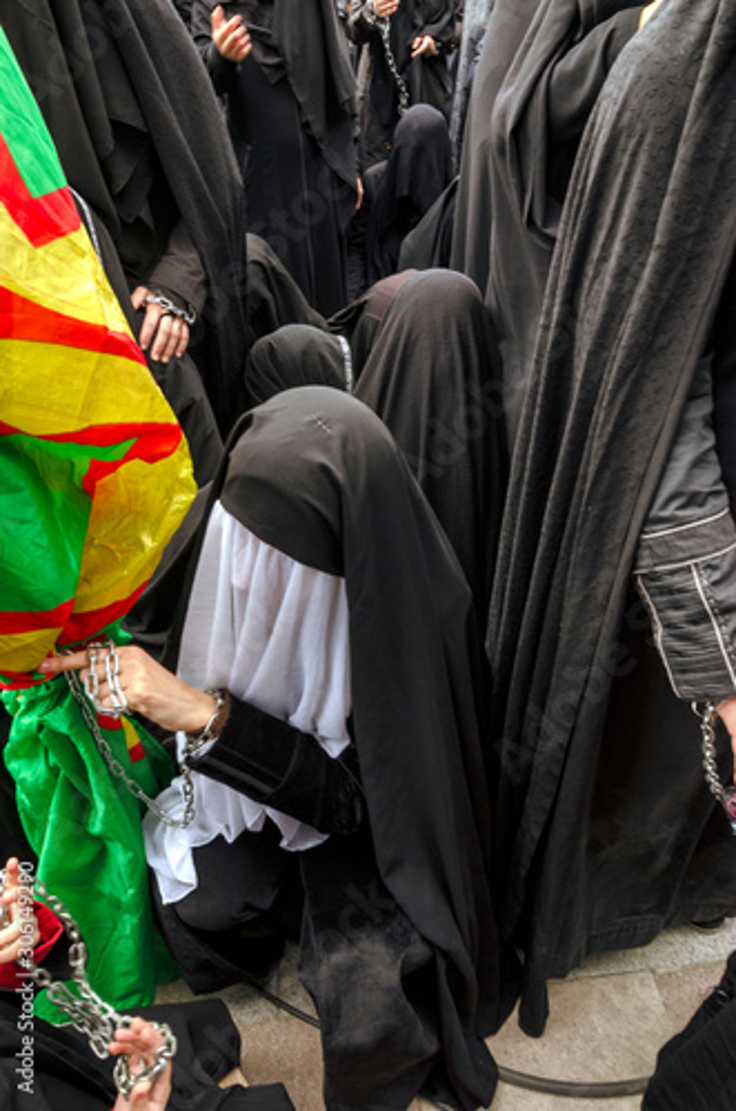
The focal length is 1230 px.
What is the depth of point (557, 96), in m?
1.71
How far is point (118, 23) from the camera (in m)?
2.13
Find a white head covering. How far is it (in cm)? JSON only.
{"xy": [263, 667], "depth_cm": 167.2}
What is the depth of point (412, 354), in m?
1.95
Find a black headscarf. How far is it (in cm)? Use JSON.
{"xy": [394, 674], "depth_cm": 162.5}
